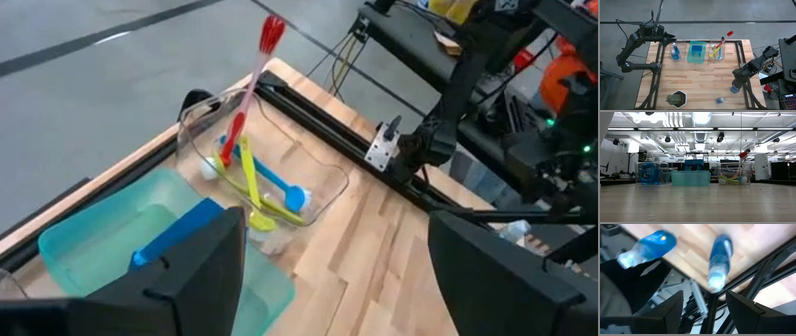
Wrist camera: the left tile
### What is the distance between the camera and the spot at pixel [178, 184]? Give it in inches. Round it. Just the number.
22

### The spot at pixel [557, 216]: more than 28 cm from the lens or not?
yes

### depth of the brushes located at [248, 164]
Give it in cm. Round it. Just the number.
66

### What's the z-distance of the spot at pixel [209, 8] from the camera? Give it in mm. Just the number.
2685

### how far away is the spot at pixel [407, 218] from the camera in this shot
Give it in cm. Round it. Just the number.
79

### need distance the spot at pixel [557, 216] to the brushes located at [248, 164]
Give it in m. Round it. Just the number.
0.49

